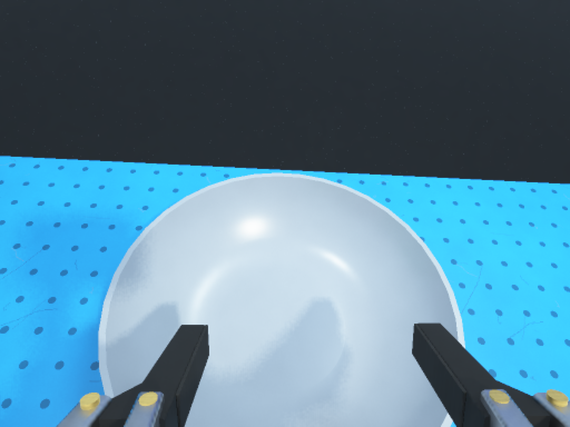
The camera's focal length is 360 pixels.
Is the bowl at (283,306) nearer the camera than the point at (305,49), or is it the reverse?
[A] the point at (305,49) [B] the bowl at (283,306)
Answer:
B
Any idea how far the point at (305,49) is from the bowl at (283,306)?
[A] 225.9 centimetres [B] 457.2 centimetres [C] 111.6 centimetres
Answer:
A
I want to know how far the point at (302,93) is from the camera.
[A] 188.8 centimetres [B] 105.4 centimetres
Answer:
A
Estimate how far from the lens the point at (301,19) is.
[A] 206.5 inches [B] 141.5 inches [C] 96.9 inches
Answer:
C
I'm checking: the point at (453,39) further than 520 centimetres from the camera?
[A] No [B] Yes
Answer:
A
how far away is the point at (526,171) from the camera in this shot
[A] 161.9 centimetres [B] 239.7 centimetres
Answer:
A
